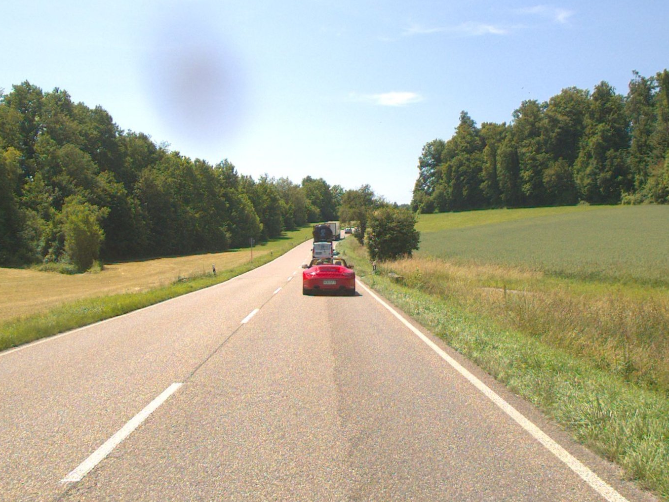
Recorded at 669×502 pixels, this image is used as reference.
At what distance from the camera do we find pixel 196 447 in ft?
20.8

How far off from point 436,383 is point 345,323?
8.06 meters

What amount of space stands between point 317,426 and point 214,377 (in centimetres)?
314

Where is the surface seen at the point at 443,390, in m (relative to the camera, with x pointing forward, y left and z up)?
(9.05, -1.23, -1.50)

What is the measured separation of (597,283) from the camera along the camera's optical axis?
44.2 metres

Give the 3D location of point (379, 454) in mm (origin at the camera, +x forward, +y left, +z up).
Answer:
(6218, -352, -1509)

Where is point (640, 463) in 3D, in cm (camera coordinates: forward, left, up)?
(563, -217, -143)

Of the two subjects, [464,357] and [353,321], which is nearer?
[464,357]

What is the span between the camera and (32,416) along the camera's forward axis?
25.9ft

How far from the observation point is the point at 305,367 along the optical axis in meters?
10.8

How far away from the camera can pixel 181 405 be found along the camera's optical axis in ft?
26.9

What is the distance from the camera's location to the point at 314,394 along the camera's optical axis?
878 centimetres

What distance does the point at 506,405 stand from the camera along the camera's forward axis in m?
8.21

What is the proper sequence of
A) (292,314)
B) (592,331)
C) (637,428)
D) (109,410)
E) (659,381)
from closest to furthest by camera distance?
(637,428), (109,410), (659,381), (592,331), (292,314)

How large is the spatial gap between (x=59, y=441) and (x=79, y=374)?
4.26 meters

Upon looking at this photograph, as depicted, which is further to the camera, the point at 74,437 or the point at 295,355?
the point at 295,355

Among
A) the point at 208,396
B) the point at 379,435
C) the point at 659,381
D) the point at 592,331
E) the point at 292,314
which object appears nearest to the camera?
the point at 379,435

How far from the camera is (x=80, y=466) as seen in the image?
5913 millimetres

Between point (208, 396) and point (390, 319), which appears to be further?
point (390, 319)

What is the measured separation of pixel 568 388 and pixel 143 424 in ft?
14.1

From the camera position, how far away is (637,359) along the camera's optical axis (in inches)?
594

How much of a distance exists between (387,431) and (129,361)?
20.0ft

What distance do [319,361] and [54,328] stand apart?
301 inches
